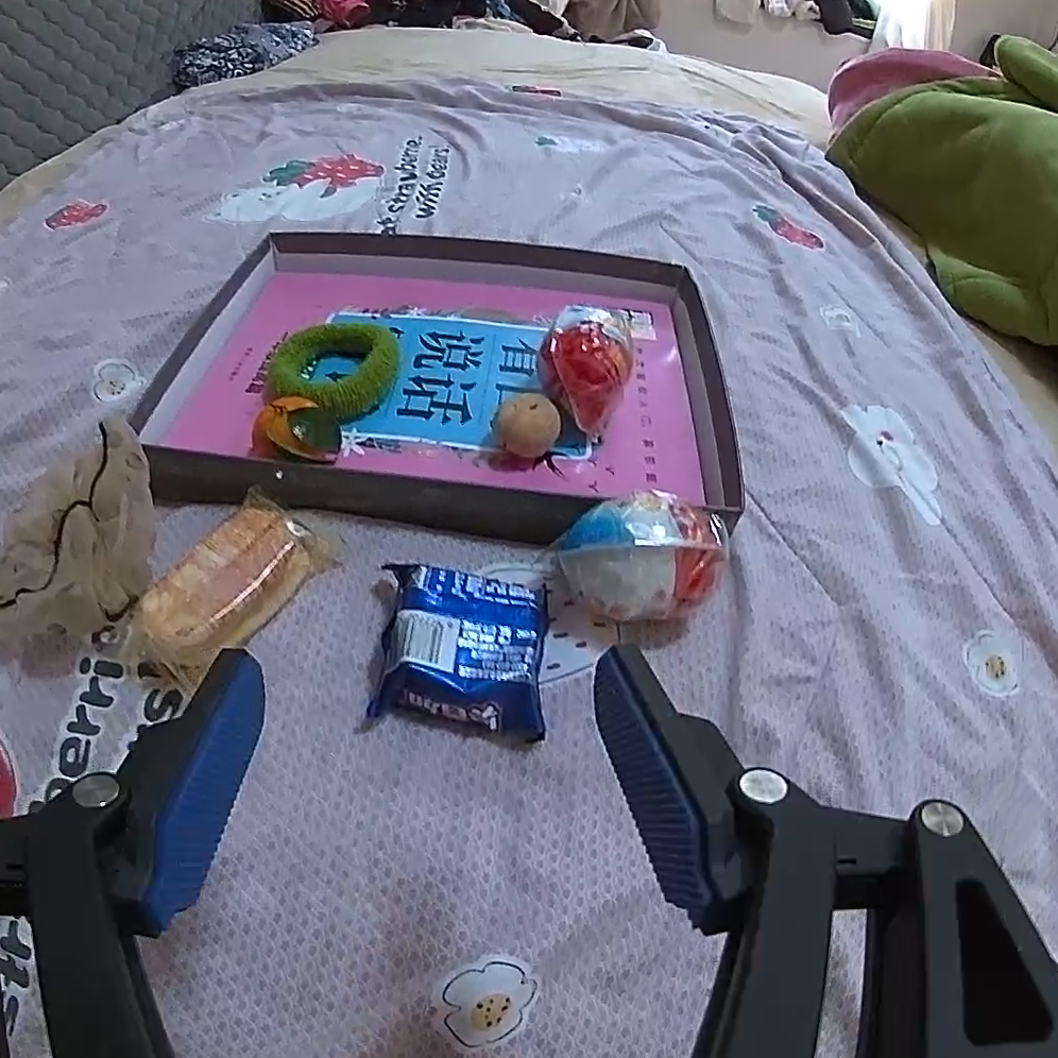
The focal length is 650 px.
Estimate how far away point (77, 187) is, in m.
0.605
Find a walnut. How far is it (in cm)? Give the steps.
Location: (526, 423)
Edge pixels: (492, 426), (561, 426)
Size in the image = 561 − 492 = 69 px
Real size ≈ 3.3 cm
Distance from the camera = focal length × real size ÷ size in the image = 650 × 3.3 ÷ 69 = 31.1 cm
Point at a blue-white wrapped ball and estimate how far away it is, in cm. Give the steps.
Location: (643, 561)
Edge pixels: (635, 493), (644, 622)
Size in the image = √((644 − 635)² + (622 − 493)²) = 129 px
Real size ≈ 4.9 cm
Distance from the camera = focal length × real size ÷ size in the image = 650 × 4.9 ÷ 129 = 24.7 cm
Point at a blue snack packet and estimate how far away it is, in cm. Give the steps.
Location: (462, 651)
Edge pixels: (380, 640), (543, 662)
Size in the image = √((543 − 380)² + (662 − 640)²) = 164 px
Real size ≈ 5.8 cm
Distance from the camera = focal length × real size ÷ size in the image = 650 × 5.8 ÷ 164 = 23.0 cm
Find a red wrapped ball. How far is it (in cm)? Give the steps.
Location: (586, 367)
Edge pixels: (542, 349), (626, 383)
Size in the image = √((626 − 542)² + (383 − 349)²) = 91 px
Real size ≈ 4.6 cm
Distance from the camera = focal length × real size ÷ size in the image = 650 × 4.6 ÷ 91 = 32.9 cm
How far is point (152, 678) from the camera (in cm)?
24.0
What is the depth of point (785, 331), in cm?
40.6
